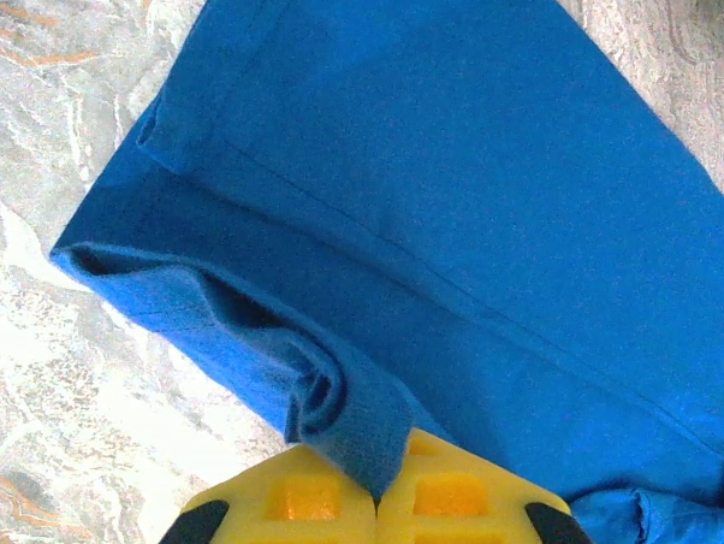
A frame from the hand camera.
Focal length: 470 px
The depth of pixel (644, 27) exceeds that of pixel (51, 494) by 4 cm.
The depth of pixel (713, 513) exceeds that of pixel (532, 525) by 24 cm.
Of pixel (41, 392) and pixel (208, 480), the lower depth value goes to pixel (41, 392).
Along the camera's viewing axis, pixel (188, 252) is 17 cm out.
The segment joining pixel (188, 252) and pixel (644, 27) has a length of 22 cm.
A straight line from pixel (713, 513) to pixel (208, 480) would be 32 cm long.
